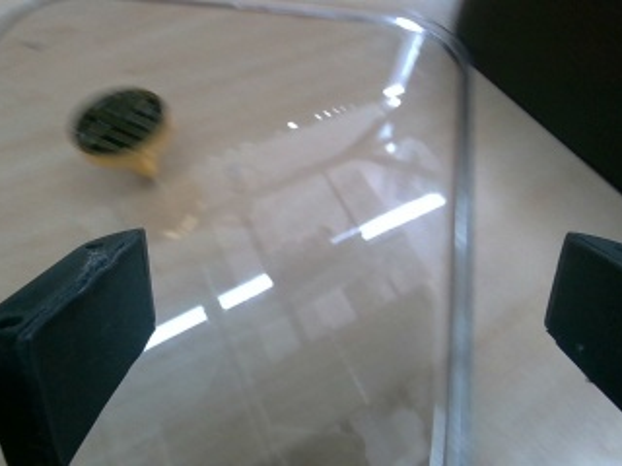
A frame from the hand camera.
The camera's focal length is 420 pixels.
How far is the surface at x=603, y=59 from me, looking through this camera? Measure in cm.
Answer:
14.6 centimetres
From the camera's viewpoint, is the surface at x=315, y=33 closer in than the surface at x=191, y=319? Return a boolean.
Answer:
false
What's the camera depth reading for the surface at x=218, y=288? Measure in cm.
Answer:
14.7 centimetres
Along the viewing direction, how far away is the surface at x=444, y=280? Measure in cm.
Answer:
14.7 centimetres
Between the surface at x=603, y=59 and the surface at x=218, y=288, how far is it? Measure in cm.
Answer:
15.6 centimetres
